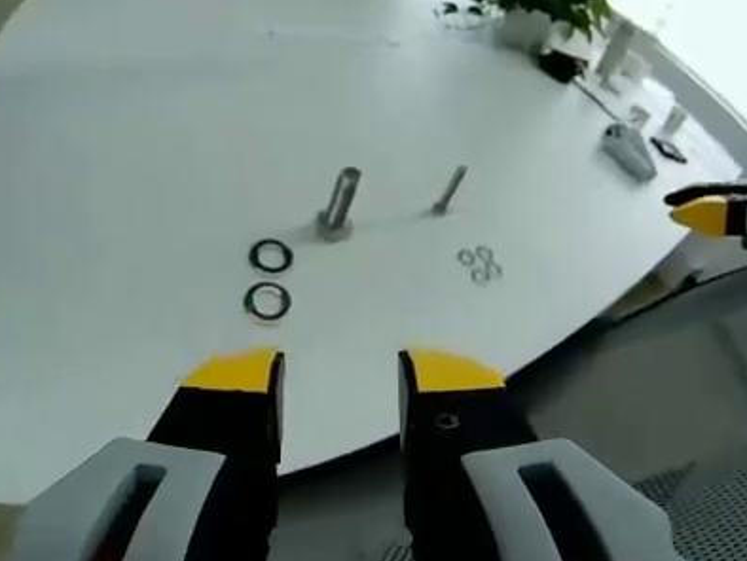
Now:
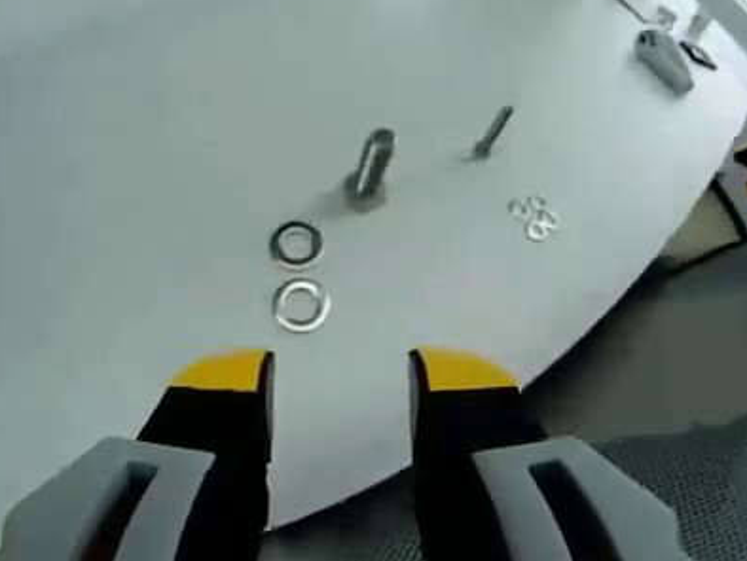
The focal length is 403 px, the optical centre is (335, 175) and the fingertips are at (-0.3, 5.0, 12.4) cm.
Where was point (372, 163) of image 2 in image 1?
[342, 197]
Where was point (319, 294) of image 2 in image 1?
[286, 297]
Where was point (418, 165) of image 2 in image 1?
[382, 214]
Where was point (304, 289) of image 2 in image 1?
[274, 292]
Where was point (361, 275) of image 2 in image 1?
[324, 289]
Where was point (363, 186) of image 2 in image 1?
[333, 220]
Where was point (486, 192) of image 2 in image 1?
[439, 241]
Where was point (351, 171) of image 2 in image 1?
[324, 208]
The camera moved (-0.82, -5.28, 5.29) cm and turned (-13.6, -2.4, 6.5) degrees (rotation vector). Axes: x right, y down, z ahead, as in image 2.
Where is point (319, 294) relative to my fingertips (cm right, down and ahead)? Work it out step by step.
Match in image 1: (286, 297)
Lens distortion: small
Corrected for the turn = (286, 297) rotated by (13.6, 2.4, -6.5) degrees = (313, 201)
Parallax in y = 201 − 294 = -93 px
Pixels from centre = 201 − 175 = 26 px
Depth = (focal length × move down − pixels from centre × move ahead) / parallax = (403 × (-5.28) − 26 × 5.29) / (-93) = (-2127.84 − 137.54) / (-93) = -2265.38 / (-93) = 24.4 cm
Right of the camera ≈ -1.0 cm
Down from the camera ≈ 7.4 cm
From the fingertips = (right, down, depth) − fingertips = (-1.0, 7.4, 24.4) − (-0.3, 5.0, 12.4) = (-0.7, 2.4, 12.0) cm
Between the fingers? no
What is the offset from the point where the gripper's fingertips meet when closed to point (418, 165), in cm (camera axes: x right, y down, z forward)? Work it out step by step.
Match in image 1: (382, 214)
Lens distortion: small
Corrected for the turn = (382, 214) rotated by (13.6, 2.4, -6.5) degrees = (398, 111)
Parallax in y = 111 − 165 = -54 px
Pixels from centre = 111 − 175 = -64 px
Depth = (focal length × move down − pixels from centre × move ahead) / parallax = (403 × (-5.28) − (-64) × 5.29) / (-54) = (-2127.84 − (-338.56)) / (-54) = -1789.28 / (-54) = 33.1 cm
Right of the camera = (x − centre x) × depth / focal length = (418 − 335) × 33.1 / 403 = 6.8 cm
Down from the camera = (y − centre y) × depth / focal length = (165 − 175) × 33.1 / 403 = -0.8 cm
From the fingertips = (right, down, depth) − fingertips = (6.8, -0.8, 33.1) − (-0.3, 5.0, 12.4) = (7.1, -5.8, 20.7) cm
Between the fingers? no
